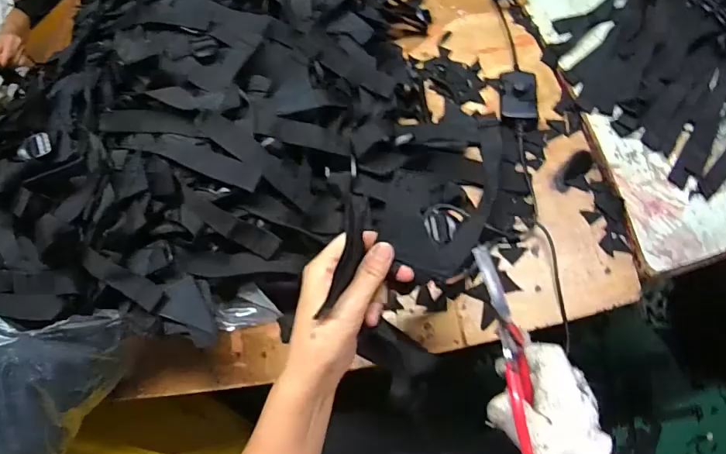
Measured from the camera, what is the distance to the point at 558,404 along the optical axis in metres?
0.347

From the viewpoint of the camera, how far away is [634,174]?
1.609 ft

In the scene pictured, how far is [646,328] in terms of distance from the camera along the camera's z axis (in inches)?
40.61

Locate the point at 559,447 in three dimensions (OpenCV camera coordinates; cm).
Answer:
(16.1, 17.0, 32.8)

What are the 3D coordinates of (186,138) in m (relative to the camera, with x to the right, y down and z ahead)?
(-0.184, -0.095, 0.476)

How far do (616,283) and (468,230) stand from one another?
177mm

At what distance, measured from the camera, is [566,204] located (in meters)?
0.511

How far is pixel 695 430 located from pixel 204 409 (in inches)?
48.16

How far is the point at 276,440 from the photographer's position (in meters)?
0.349

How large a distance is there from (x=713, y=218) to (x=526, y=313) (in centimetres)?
25.6

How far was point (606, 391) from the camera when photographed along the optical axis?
1011 mm

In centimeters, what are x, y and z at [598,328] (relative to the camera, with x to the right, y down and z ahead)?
(58.8, 24.2, 106.3)

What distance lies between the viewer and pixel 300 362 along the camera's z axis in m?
0.349

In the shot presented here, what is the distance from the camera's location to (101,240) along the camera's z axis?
1.373ft

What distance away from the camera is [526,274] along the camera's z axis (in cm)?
49.6

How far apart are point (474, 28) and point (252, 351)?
532 mm
